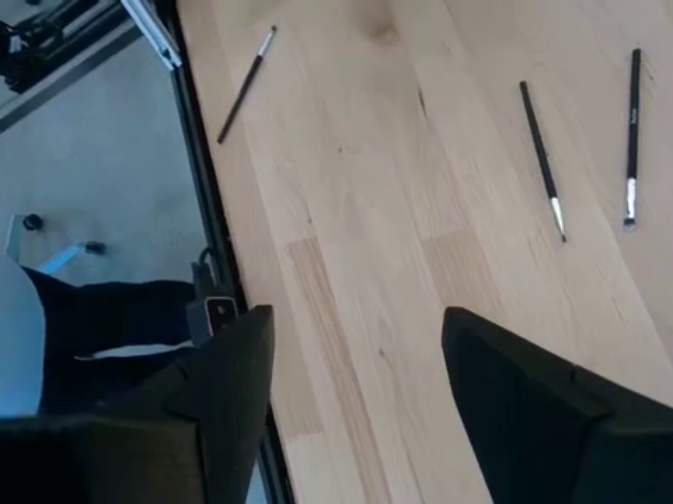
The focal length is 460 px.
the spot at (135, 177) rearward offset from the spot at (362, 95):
1.215 m
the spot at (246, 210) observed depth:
0.483 m
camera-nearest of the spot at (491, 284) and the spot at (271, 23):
the spot at (491, 284)
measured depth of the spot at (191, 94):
0.527 m
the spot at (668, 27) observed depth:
0.354 m
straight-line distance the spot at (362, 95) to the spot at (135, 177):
1.445 m
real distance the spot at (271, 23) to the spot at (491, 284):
0.362 m
